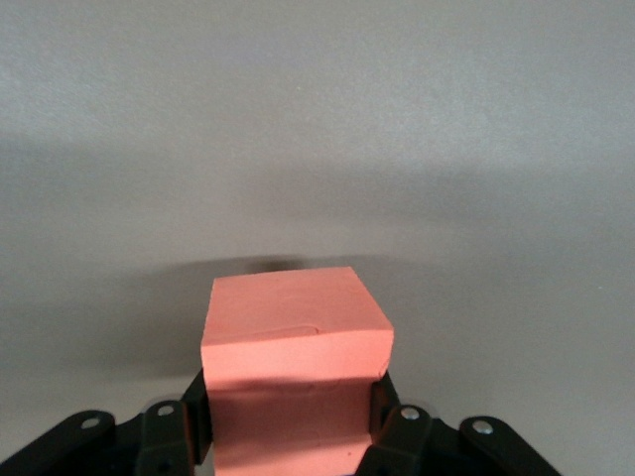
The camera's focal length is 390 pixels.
> I'm wondering how far the surface at (118, 16) is from the surface at (383, 175).
A: 7.3 centimeters B: 14.6 centimeters C: 3.7 centimeters
B
> For this image, determine the depth of the surface at (139, 190).
A: 9.0 centimeters B: 18.9 centimeters
B
> Report the depth value at the surface at (383, 175).
A: 14.3 centimeters B: 21.2 centimeters C: 31.4 centimeters D: 46.4 centimeters
B
> does the camera sit more than 25 centimeters from the surface at (118, 16)
A: Yes B: No
B
> Report the depth value at the surface at (355, 265).
A: 22.2 centimeters B: 13.9 centimeters
A
> How far is the surface at (619, 282) from where the picture was taken?
A: 26.6 centimeters B: 8.7 centimeters C: 15.2 centimeters D: 46.5 centimeters
A
